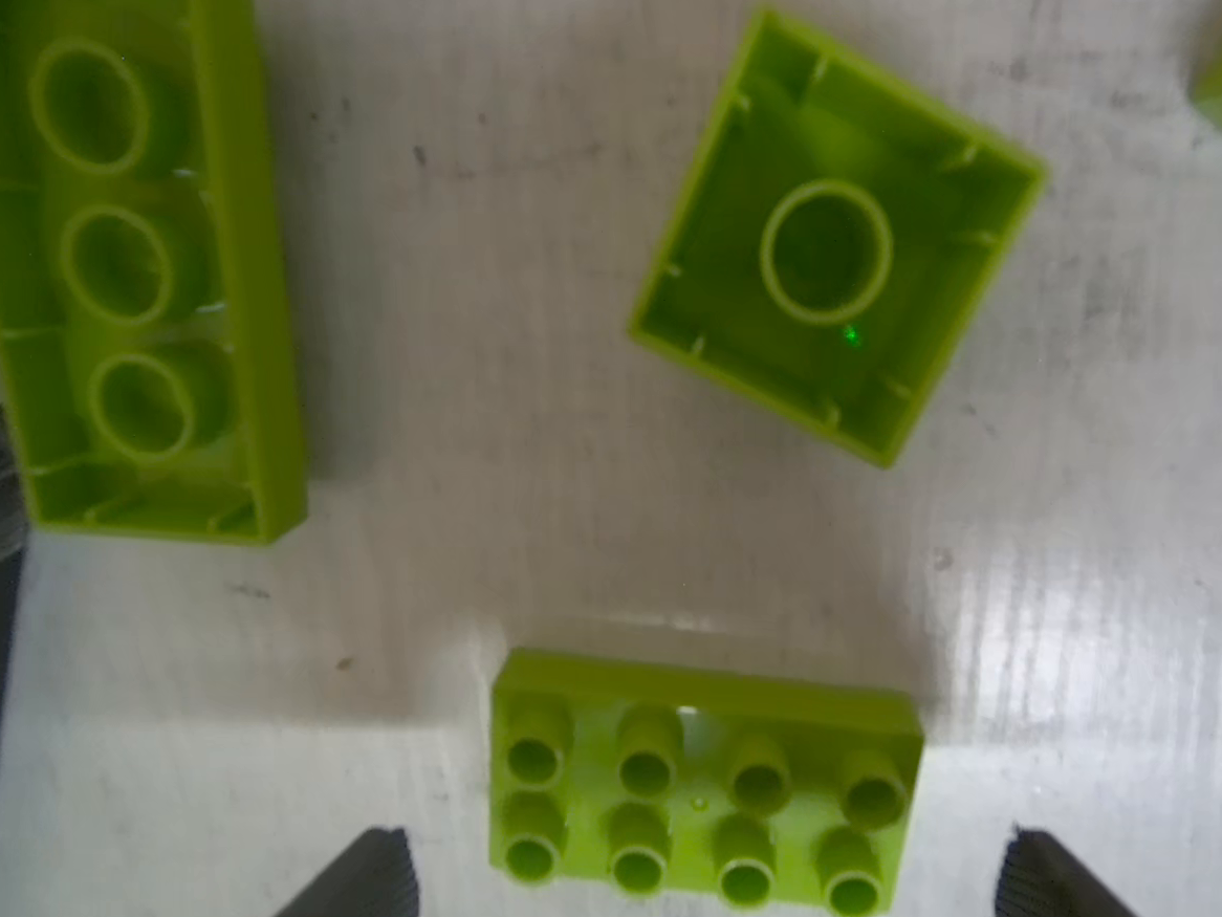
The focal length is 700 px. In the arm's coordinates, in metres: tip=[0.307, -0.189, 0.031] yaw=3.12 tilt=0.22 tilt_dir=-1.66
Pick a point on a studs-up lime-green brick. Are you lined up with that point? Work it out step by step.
Studs-up lime-green brick: pixel (702, 784)
Going straight down, the gripper lands at: (704, 822)
Offset right in the image ≈ 0.000 m
Offset up in the image ≈ 0.006 m
Image right, in the arm's axes = (cos(yaw), sin(yaw)) = (cos(3.12), sin(3.12)) = (-1.000, 0.022)
Image up, in the arm's axes = (-sin(yaw), cos(yaw)) = (-0.022, -1.000)
Move = offset right * image right + offset up * image up = 0.000 * (-1.000, 0.022) + 0.006 * (-0.022, -1.000) = (0.000, -0.006) m
Target = tip + move = (0.307, -0.189) + (0.000, -0.006) = (0.307, -0.195) m
Length of the move = sqrt(0.000^2 + (-0.006)^2) = 0.006 m
Lined up (within 0.02 m)? 0.006 < 0.02, so yes
